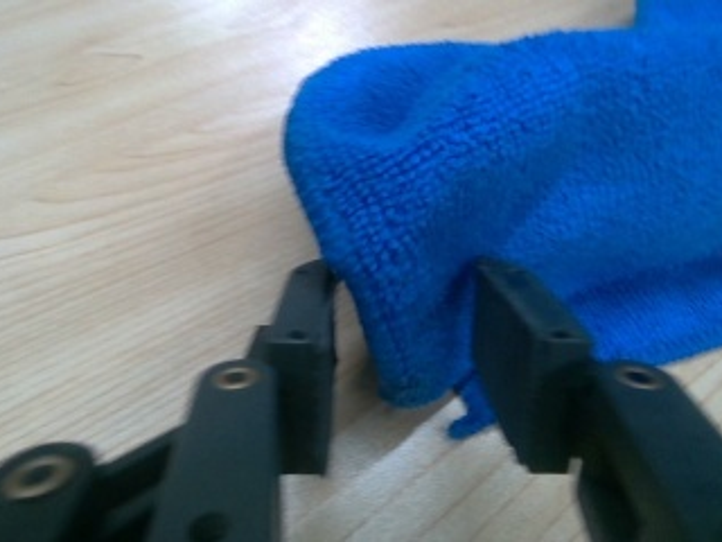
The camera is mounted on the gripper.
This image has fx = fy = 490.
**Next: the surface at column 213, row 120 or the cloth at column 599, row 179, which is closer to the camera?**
The cloth at column 599, row 179 sits closer.

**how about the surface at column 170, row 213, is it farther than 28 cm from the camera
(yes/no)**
no

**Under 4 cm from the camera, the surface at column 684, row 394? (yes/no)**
no

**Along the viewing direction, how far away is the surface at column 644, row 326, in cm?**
Around 11.9 cm.

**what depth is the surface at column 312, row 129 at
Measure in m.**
Roughly 0.093 m from the viewpoint.

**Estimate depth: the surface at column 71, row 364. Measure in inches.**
Close to 4.8 in.

